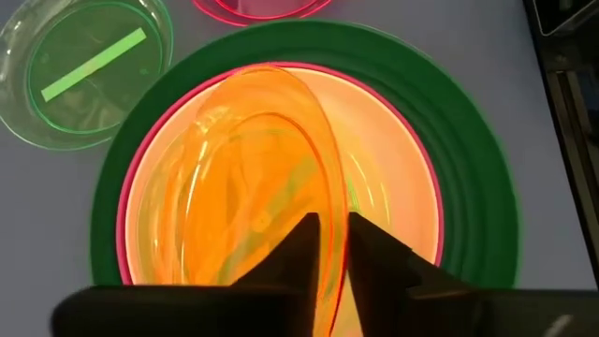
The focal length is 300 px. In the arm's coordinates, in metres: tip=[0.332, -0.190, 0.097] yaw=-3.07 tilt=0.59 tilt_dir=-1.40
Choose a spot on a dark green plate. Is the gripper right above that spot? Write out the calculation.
Dark green plate: at (468, 168)
Going straight down, the gripper lands at: (328, 233)
Error right in the image: about 0.087 m
Error up in the image: about 0.038 m
Image right, in the arm's axes = (cos(yaw), sin(yaw)) = (cos(-3.07), sin(-3.07)) = (-0.997, -0.072)
Image up, in the arm's axes = (-sin(yaw), cos(yaw)) = (0.072, -0.997)
Move = error right * image right + error up * image up = 0.087 * (-0.997, -0.072) + 0.038 * (0.072, -0.997) = (-0.084, -0.044) m
Goal = tip + move = (0.332, -0.190) + (-0.084, -0.044) = (0.248, -0.234) m
Distance to move = sqrt((-0.084)^2 + (-0.044)^2) = 0.095 m
Lined up (within 0.02 m)? 0.095 >= 0.02, so no
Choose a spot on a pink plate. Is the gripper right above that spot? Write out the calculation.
Pink plate: at (124, 215)
Going straight down, the gripper lands at: (328, 233)
Error right in the image: about -0.128 m
Error up in the image: about 0.011 m
Image right, in the arm's axes = (cos(yaw), sin(yaw)) = (cos(-3.07), sin(-3.07)) = (-0.997, -0.072)
Image up, in the arm's axes = (-sin(yaw), cos(yaw)) = (0.072, -0.997)
Move = error right * image right + error up * image up = -0.128 * (-0.997, -0.072) + 0.011 * (0.072, -0.997) = (0.128, -0.002) m
Goal = tip + move = (0.332, -0.190) + (0.128, -0.002) = (0.460, -0.192) m
Distance to move = sqrt(0.128^2 + (-0.002)^2) = 0.128 m
Lined up (within 0.02 m)? 0.128 >= 0.02, so no
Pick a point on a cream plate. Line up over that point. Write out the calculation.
Cream plate: at (393, 158)
Going straight down, the gripper lands at: (328, 233)
Error right in the image: about 0.041 m
Error up in the image: about 0.044 m
Image right, in the arm's axes = (cos(yaw), sin(yaw)) = (cos(-3.07), sin(-3.07)) = (-0.997, -0.072)
Image up, in the arm's axes = (-sin(yaw), cos(yaw)) = (0.072, -0.997)
Move = error right * image right + error up * image up = 0.041 * (-0.997, -0.072) + 0.044 * (0.072, -0.997) = (-0.038, -0.047) m
Goal = tip + move = (0.332, -0.190) + (-0.038, -0.047) = (0.294, -0.237) m
Distance to move = sqrt((-0.038)^2 + (-0.047)^2) = 0.060 m
Lined up before moving (within 0.02 m)? 0.060 >= 0.02, so no
